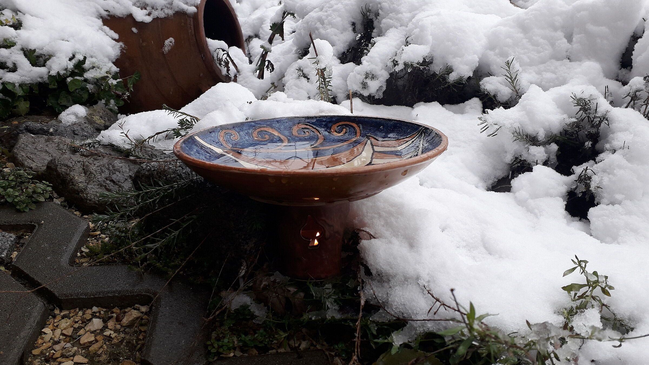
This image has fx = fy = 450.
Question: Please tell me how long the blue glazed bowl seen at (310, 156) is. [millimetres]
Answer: 329 mm

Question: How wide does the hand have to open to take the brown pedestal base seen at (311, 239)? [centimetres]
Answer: 10.3 cm

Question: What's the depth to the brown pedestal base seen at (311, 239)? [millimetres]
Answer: 560 mm

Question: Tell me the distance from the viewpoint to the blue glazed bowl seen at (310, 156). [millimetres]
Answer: 584 mm

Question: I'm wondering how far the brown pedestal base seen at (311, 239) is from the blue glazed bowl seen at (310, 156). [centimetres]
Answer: 10.9 cm

